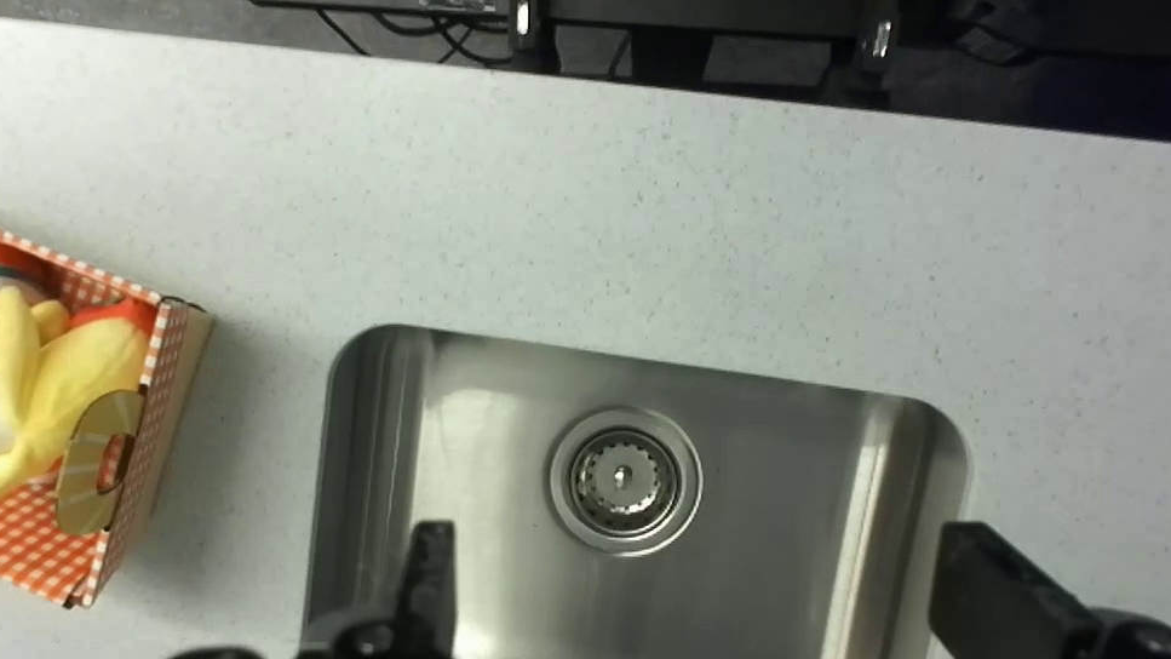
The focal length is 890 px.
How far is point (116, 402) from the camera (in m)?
0.44
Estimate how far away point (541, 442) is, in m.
0.70
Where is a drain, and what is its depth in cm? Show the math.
Pixel: (626, 462)
Endpoints: (550, 481), (698, 481)
Size in the image = 698 - 550 = 148 px
Real size ~ 11.5 cm
Distance = focal length * real size / size in the image = 890 * 11.5 / 148 = 69.2 cm
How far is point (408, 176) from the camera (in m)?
0.53
